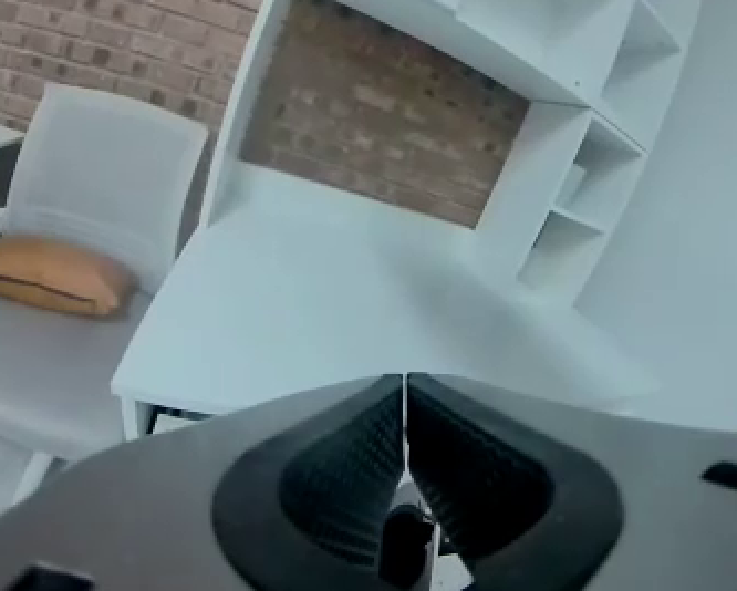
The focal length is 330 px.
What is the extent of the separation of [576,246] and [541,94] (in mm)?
466

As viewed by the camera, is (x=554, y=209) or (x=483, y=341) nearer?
(x=483, y=341)

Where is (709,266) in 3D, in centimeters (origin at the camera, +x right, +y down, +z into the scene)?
(102.9, -2.9, 73.4)

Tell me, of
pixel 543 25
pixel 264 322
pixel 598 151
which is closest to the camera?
pixel 264 322

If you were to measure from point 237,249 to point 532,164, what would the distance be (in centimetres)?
71.4

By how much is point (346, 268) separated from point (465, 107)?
0.594 metres

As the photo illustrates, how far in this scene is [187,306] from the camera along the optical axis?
403 millimetres

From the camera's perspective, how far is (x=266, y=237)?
628 mm

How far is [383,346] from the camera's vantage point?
1.590 feet

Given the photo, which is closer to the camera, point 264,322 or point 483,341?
point 264,322

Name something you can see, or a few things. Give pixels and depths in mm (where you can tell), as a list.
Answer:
- white desk (337,299): 540 mm
- tan cushion (49,277)
- white chair (107,178): 653 mm

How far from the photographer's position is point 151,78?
2.036 ft

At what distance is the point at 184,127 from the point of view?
0.664 meters

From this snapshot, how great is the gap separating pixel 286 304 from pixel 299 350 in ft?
0.303

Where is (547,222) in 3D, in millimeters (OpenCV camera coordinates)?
(588, -223, 988)

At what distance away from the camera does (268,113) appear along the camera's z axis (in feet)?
2.382

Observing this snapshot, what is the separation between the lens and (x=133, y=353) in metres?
0.318

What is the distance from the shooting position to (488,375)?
50.4cm
